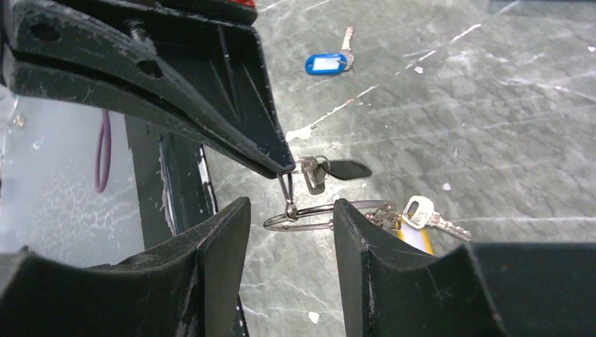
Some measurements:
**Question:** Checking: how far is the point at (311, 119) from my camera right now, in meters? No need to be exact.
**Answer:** Approx. 0.32 m.

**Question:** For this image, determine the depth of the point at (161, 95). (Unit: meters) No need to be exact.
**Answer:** Approx. 0.13 m.

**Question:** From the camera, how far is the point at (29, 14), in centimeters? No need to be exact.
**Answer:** Approx. 10 cm.

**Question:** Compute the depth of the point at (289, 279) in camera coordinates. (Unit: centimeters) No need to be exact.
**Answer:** Approx. 29 cm.

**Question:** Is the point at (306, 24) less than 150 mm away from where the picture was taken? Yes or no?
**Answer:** No.

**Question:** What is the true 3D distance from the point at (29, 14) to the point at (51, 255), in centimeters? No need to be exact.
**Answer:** Approx. 52 cm.

